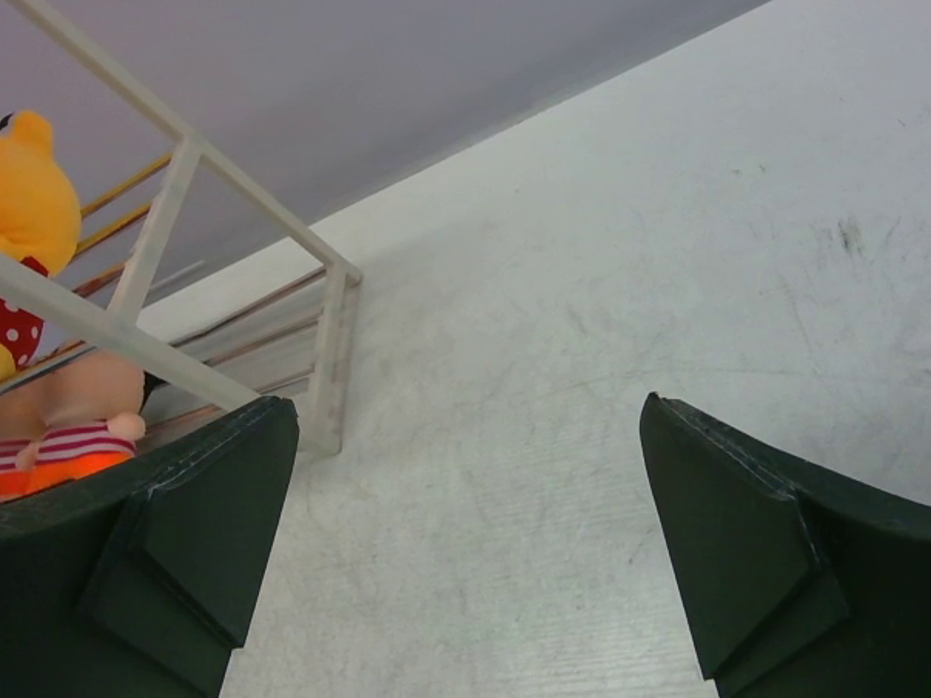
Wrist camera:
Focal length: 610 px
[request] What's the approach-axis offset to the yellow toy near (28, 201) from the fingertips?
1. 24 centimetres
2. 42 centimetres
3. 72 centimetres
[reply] 1
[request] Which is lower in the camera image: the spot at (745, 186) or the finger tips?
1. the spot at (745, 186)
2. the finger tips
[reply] 2
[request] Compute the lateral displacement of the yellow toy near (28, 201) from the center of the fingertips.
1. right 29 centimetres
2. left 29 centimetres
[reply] 2
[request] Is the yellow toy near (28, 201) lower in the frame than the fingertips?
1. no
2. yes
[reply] 1
